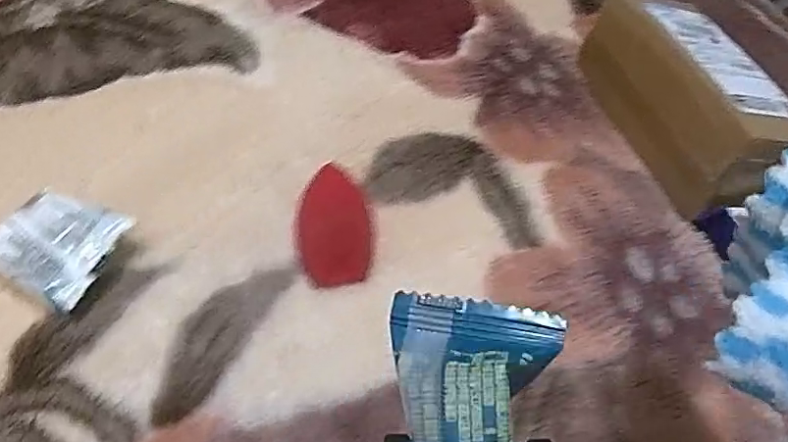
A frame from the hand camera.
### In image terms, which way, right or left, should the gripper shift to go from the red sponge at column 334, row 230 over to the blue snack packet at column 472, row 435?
Right

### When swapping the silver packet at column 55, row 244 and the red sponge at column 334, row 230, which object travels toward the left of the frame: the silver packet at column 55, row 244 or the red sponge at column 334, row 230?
The red sponge

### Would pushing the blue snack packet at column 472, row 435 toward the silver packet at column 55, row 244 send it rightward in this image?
No

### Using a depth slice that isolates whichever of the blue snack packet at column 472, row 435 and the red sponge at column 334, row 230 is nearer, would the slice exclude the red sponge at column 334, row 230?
Yes

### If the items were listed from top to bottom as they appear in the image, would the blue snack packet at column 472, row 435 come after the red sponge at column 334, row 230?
Yes

